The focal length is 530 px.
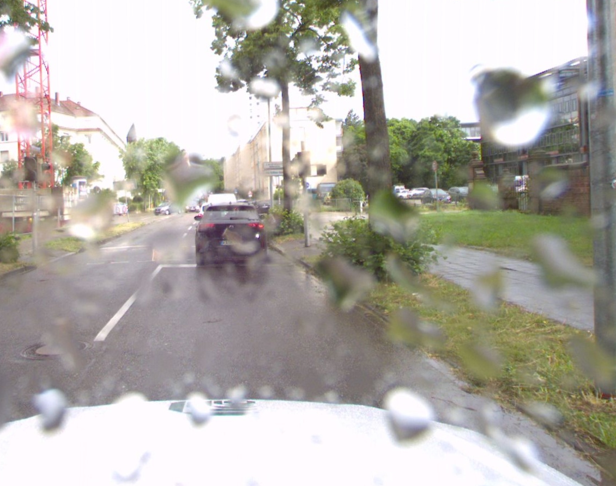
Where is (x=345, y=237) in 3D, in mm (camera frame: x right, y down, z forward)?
(564, -121, 9920)

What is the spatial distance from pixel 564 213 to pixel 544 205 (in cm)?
160

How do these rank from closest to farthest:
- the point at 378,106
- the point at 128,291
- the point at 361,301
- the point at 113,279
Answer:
the point at 361,301 → the point at 128,291 → the point at 378,106 → the point at 113,279

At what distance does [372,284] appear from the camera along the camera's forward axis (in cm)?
891

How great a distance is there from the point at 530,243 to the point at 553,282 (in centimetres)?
455

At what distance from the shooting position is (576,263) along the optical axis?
10334 millimetres

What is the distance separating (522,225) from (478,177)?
1443 centimetres

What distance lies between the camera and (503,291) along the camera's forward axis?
7.89 metres

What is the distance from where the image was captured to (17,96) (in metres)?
35.2

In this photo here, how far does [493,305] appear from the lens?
7096mm

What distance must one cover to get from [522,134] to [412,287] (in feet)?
277

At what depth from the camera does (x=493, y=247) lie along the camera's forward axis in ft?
44.1

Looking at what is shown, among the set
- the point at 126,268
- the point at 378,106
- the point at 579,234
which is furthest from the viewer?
the point at 579,234

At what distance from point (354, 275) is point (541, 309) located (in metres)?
3.13

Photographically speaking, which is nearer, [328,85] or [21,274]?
[21,274]

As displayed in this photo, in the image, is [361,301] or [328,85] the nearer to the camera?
[361,301]

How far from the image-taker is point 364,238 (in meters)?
9.39

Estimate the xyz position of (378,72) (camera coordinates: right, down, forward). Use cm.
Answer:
(114, -301, 956)

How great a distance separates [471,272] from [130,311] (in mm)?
6092

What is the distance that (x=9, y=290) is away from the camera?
40.3ft

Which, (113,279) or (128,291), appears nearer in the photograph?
(128,291)

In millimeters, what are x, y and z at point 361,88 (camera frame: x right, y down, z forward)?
(848, -2743, 9646)

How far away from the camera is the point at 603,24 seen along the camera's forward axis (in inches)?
165
